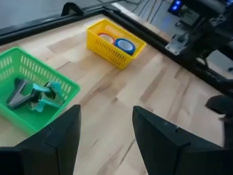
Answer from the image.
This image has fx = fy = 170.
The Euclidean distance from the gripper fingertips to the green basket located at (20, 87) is 286 mm.
